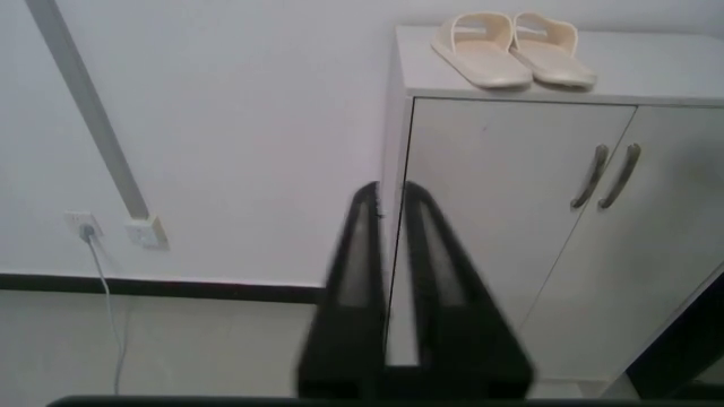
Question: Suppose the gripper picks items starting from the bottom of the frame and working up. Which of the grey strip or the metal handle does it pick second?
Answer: the grey strip

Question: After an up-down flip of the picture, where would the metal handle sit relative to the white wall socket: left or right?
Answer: right

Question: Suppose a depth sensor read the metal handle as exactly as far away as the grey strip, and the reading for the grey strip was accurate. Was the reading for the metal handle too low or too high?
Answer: too high

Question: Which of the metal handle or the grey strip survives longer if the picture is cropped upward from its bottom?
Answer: the grey strip

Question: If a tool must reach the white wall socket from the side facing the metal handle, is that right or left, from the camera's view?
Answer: right

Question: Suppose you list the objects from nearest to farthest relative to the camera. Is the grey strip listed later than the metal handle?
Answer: yes

